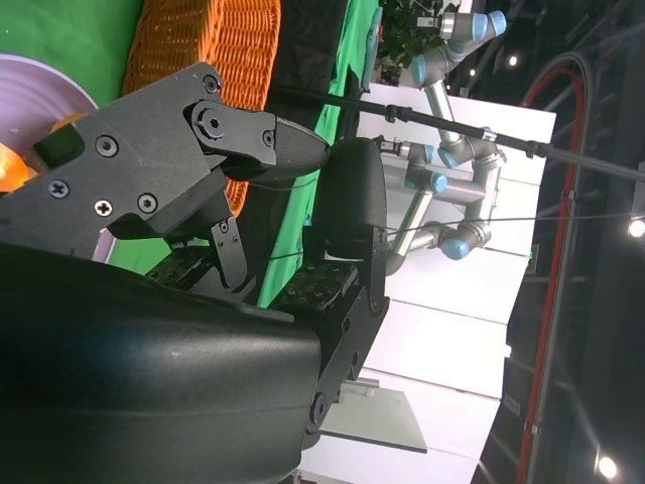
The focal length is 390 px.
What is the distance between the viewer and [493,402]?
6.082ft

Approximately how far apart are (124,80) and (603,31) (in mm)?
5018

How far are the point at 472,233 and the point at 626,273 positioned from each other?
6.929 ft

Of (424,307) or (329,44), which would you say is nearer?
(329,44)

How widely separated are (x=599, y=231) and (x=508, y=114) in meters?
2.114

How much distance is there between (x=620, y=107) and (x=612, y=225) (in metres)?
1.034

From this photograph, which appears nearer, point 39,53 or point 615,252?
point 39,53

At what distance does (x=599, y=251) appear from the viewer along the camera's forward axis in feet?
10.885

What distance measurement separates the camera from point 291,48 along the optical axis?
38.14 inches

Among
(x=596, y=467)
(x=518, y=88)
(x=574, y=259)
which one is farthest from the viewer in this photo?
(x=518, y=88)

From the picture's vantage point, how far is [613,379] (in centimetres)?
281.7

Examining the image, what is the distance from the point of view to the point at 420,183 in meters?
1.535

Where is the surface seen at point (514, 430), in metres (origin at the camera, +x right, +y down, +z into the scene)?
(1.850, 1.870, 3.837)

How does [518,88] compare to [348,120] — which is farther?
[518,88]

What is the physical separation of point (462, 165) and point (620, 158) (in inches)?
90.36

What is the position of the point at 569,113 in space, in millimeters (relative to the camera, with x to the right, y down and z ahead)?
(2819, -1486, 4508)

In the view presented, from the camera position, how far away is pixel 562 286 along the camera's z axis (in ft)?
11.582

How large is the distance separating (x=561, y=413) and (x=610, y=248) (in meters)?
1.474

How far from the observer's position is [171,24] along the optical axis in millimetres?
347

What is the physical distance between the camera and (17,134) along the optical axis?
263 mm

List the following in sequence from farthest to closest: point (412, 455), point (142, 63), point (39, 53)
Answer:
point (412, 455) > point (142, 63) > point (39, 53)

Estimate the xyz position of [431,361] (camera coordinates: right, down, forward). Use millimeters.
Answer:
(512, 591, 1919)

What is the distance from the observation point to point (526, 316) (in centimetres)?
408.4
